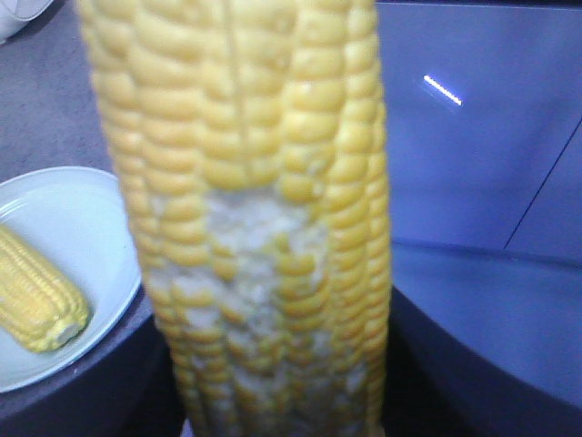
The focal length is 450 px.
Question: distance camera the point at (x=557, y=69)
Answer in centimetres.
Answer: approximately 70.7 centimetres

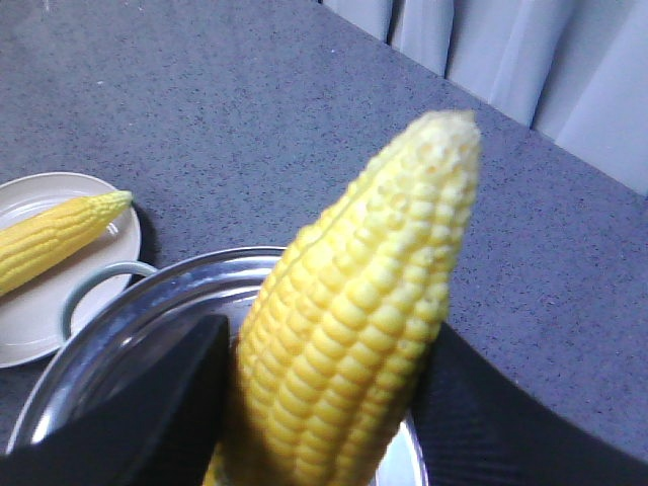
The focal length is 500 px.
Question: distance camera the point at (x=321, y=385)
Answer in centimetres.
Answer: approximately 9.5 centimetres

